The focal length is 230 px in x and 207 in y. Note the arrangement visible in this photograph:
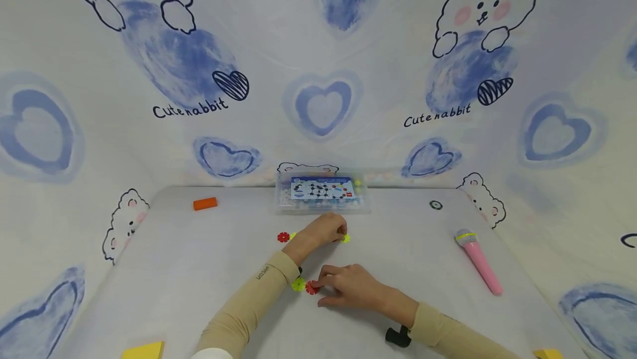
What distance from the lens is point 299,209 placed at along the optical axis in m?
0.680

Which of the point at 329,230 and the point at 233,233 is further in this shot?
the point at 233,233

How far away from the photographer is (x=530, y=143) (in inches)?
22.15

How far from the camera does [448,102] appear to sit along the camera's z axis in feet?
1.965

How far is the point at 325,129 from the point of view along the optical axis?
563 millimetres

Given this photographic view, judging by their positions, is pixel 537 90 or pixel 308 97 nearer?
pixel 308 97

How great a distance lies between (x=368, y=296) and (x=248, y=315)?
0.209 meters

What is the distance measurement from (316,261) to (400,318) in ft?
0.735

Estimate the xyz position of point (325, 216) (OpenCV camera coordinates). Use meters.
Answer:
(0.012, 0.099, 0.561)

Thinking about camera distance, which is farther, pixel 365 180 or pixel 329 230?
pixel 365 180

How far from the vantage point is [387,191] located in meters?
0.766

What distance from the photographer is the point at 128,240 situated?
1.881 feet

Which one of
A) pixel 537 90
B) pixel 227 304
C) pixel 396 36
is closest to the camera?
pixel 227 304

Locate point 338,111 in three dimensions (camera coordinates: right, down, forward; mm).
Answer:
(42, -178, 545)

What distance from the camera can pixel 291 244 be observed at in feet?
1.592

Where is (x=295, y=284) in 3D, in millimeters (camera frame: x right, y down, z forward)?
(-58, 263, 521)

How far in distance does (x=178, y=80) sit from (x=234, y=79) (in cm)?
10.9

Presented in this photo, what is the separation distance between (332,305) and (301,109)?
460 mm

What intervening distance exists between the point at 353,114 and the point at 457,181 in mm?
509

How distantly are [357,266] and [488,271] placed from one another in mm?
337

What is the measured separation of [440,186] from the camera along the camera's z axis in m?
0.826

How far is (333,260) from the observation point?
1.894ft

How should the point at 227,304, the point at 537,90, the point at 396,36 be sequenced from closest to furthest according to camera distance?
the point at 227,304 → the point at 396,36 → the point at 537,90
